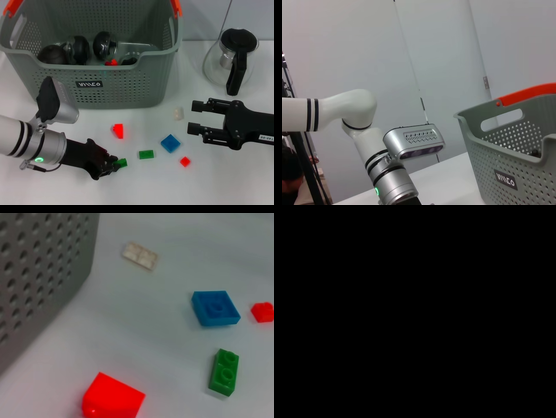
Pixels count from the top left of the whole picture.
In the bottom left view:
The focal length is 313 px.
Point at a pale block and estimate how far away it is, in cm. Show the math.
Location: (139, 255)
Edges: (124, 247), (155, 263)
Size in pixels = √((155 − 124)² + (263 − 247)²) = 35 px
Actual size ≈ 3.3 cm
Depth = focal length × actual size ÷ size in pixels = 313 × 3.3 ÷ 35 = 29.5 cm
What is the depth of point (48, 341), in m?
0.212
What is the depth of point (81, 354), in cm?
21.2
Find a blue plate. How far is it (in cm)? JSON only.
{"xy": [215, 307], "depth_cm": 26.5}
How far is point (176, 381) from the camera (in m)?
0.216
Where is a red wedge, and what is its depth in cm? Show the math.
Location: (112, 397)
Edges: (86, 391), (135, 416)
Size in pixels = √((135 − 86)² + (416 − 391)²) = 55 px
Actual size ≈ 3.3 cm
Depth = focal length × actual size ÷ size in pixels = 313 × 3.3 ÷ 55 = 18.8 cm
